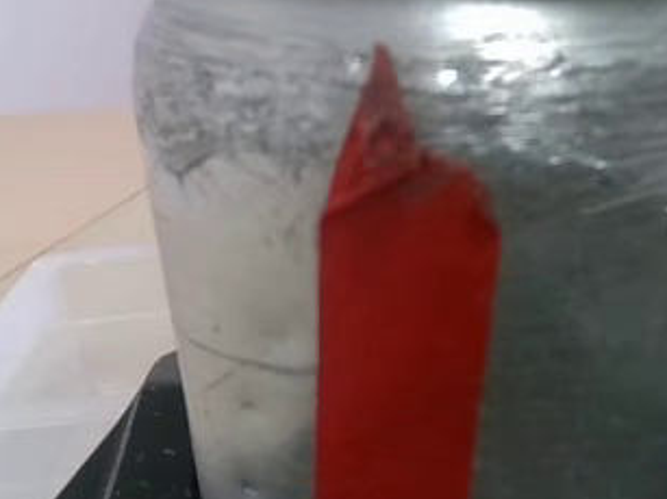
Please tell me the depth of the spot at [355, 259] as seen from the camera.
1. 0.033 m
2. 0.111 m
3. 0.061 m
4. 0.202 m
3
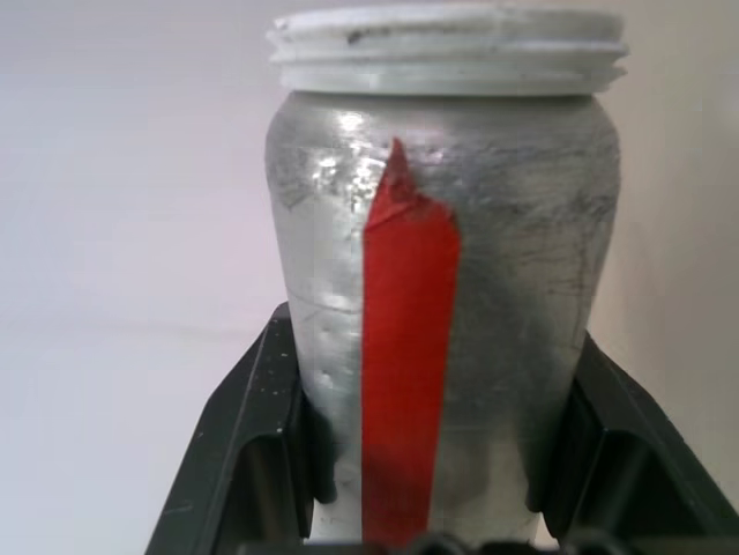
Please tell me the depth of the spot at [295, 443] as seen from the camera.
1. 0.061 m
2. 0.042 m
1
